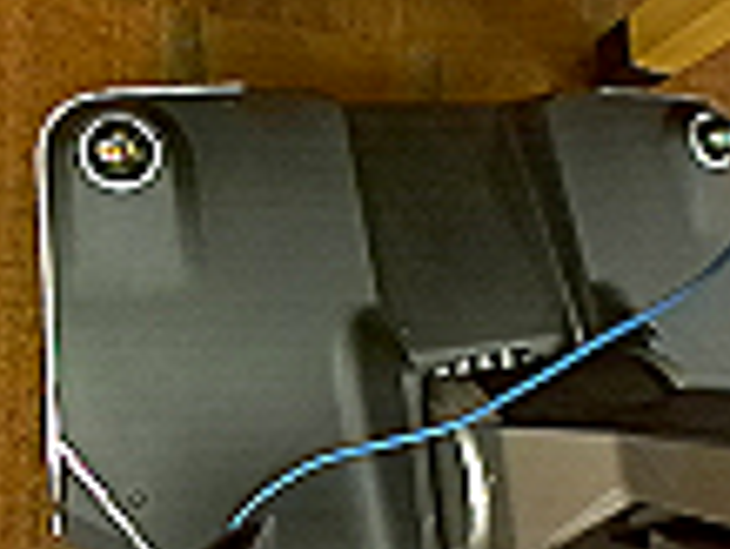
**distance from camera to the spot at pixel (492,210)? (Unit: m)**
0.543m

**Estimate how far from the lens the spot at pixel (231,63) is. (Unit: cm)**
75.2cm

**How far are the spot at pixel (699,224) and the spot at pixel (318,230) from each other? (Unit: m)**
0.367m

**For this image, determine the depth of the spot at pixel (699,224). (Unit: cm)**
57.3cm

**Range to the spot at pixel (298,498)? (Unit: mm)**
389mm

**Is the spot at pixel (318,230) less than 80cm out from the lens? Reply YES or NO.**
YES

